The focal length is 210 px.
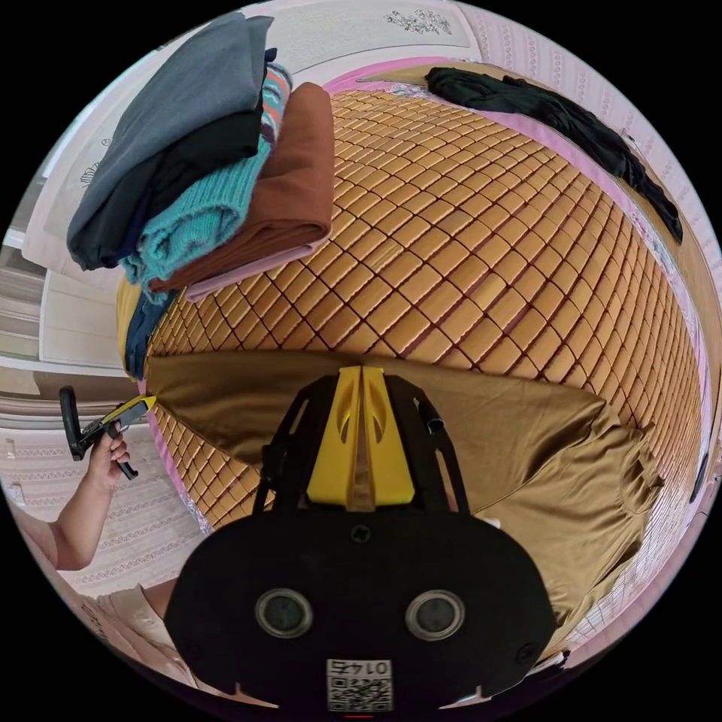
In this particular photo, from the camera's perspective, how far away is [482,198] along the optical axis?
17.5 centimetres

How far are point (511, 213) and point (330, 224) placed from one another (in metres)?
0.21

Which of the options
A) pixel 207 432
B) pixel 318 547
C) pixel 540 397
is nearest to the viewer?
pixel 318 547

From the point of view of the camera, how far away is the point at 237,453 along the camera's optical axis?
0.754 feet

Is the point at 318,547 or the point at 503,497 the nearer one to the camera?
the point at 318,547

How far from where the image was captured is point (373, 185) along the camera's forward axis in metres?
0.21

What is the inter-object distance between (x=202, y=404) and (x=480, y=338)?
346 mm

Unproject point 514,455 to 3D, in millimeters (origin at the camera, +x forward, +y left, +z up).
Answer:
(156, -145, -81)

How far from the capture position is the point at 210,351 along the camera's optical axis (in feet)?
0.84

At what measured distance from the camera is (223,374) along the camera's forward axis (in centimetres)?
24.0

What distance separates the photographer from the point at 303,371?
0.680ft

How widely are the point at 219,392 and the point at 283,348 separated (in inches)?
4.49

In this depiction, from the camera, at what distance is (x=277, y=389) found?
215mm

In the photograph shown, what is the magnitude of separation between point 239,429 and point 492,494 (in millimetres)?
289

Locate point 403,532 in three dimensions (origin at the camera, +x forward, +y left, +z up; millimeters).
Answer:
(43, -11, -41)

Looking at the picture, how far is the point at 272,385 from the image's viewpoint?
21.7 centimetres

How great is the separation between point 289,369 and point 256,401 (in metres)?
0.06

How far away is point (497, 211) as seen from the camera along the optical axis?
16.9cm

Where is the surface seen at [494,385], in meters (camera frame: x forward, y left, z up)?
(0.163, -0.119, -0.015)

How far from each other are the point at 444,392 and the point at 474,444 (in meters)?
0.06

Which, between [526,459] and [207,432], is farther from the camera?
[207,432]

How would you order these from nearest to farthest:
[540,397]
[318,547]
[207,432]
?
[318,547], [540,397], [207,432]

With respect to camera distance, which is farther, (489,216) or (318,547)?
(489,216)
